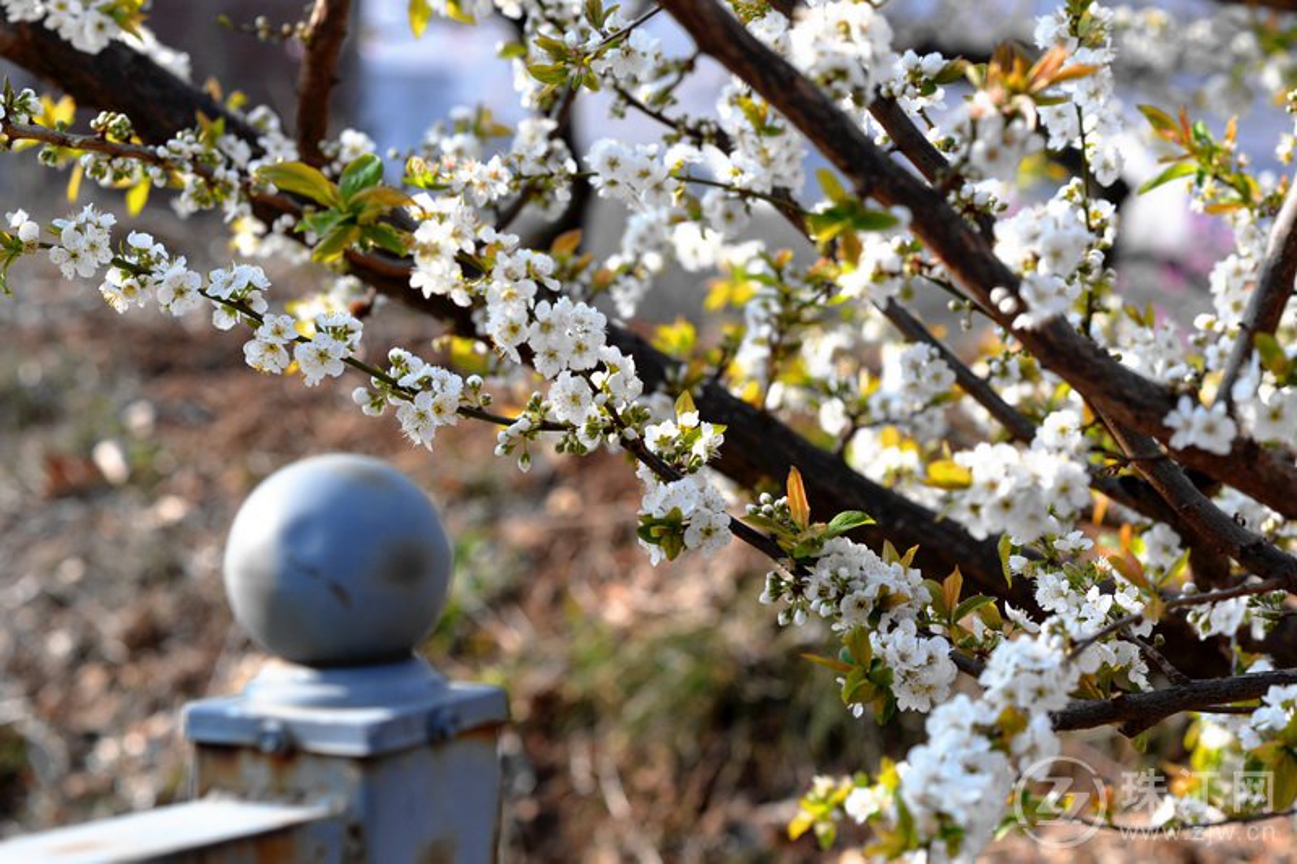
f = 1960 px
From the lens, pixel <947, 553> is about 1098 mm away.
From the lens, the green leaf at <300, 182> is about 835 mm away.
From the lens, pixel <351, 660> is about 1013 mm away.
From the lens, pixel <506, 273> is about 878 mm away.
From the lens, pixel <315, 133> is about 1220 mm away.
